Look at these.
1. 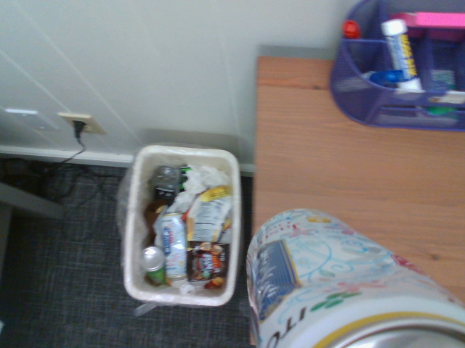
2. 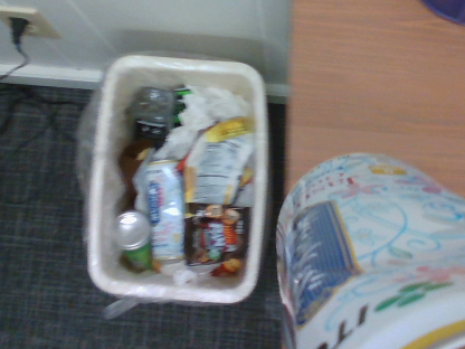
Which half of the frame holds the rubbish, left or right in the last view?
left
